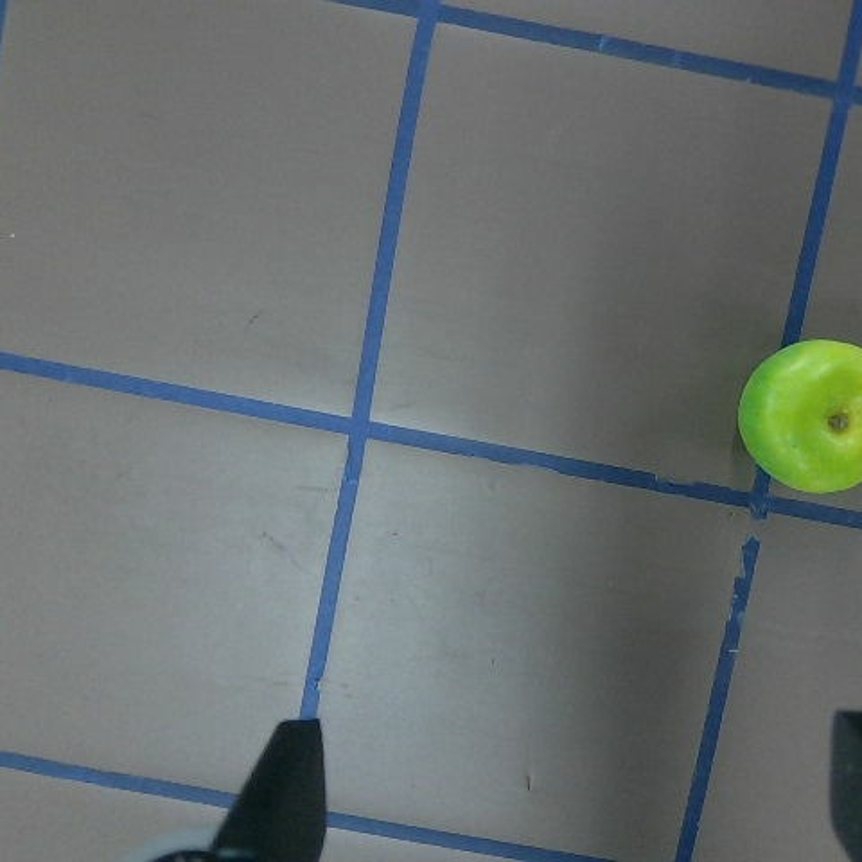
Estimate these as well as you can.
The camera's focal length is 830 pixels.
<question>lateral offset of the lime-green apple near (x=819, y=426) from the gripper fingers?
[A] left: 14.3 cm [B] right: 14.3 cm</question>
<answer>[B] right: 14.3 cm</answer>
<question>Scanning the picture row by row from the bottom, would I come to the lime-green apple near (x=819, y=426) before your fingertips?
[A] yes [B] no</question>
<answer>[B] no</answer>
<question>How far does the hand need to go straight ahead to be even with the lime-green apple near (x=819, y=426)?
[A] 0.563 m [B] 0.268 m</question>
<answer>[B] 0.268 m</answer>
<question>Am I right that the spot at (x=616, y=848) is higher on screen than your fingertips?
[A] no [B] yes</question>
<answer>[A] no</answer>
